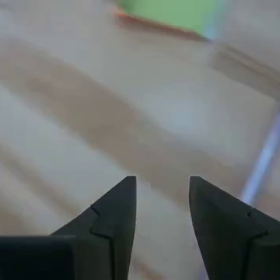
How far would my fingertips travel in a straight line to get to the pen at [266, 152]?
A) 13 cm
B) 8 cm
B
